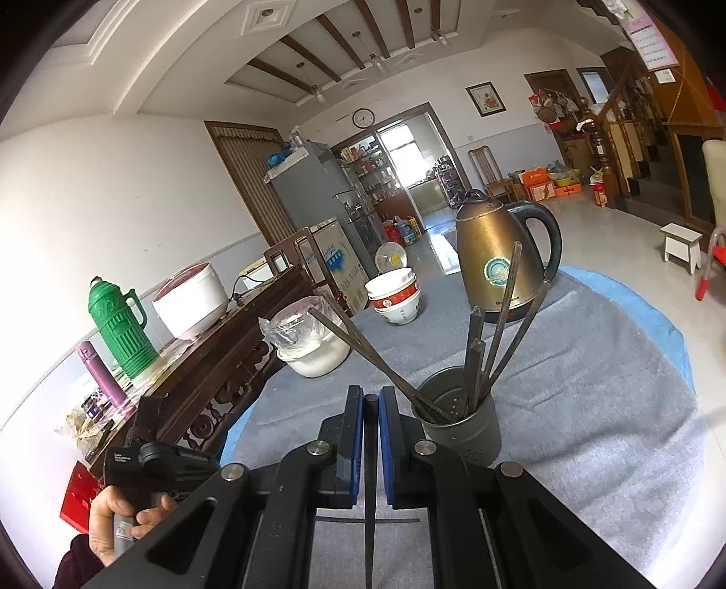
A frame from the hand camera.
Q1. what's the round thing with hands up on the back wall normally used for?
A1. it's a clock, used for telling the time.

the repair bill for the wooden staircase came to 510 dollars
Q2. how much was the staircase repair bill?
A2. the repair bill was 510 dollars.

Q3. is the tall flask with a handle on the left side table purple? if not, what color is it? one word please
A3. green

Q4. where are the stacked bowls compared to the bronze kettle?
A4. the stacked bowls are next to the kettle, on its left.

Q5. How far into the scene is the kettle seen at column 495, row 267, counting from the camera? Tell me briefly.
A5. The depth is 0.4 metres.

